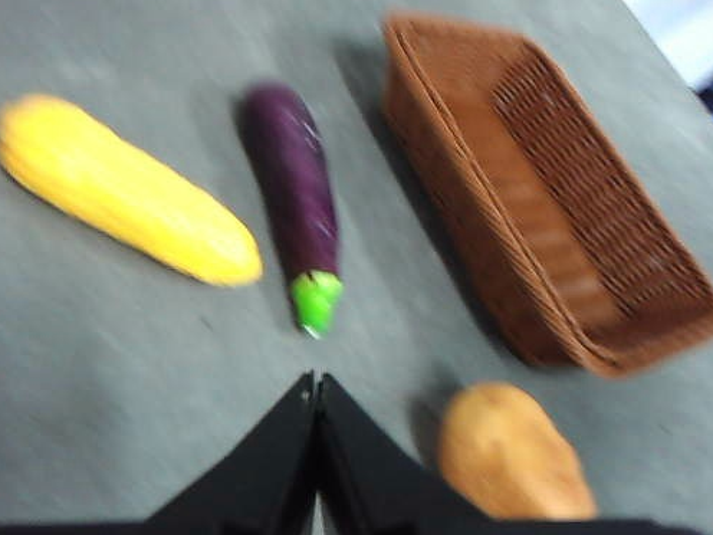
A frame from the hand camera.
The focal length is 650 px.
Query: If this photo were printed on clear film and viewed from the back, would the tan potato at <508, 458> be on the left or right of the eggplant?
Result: Left
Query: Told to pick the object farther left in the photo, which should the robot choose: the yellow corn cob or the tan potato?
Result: The yellow corn cob
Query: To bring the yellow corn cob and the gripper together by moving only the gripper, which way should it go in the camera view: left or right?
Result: Left
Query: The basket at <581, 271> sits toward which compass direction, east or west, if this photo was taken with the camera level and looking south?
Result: West
